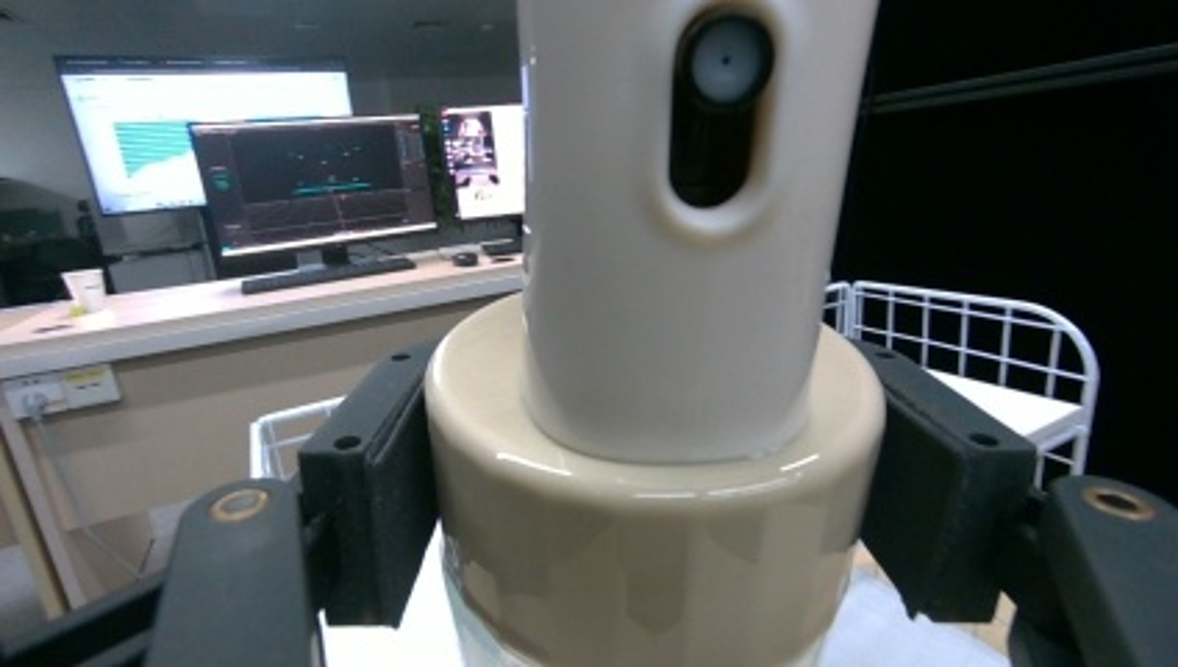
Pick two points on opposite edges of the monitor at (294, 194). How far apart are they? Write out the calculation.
Physical size ≈ 55.8 cm
Edges: (209, 198), (428, 188)
Apparent size = √((428 - 209)² + (198 - 188)²) = 219 px
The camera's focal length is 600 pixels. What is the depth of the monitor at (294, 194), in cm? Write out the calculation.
Depth = focal length × physical size / apparent size = 600 × 55.8 / 219 = 152.9 cm
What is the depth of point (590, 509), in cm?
6.2
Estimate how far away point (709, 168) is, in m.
0.055
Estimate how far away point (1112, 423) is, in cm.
97.4
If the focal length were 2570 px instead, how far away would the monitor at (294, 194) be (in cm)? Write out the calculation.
Depth = focal length × physical size / apparent size = 2570 × 55.8 / 219 = 654.8 cm
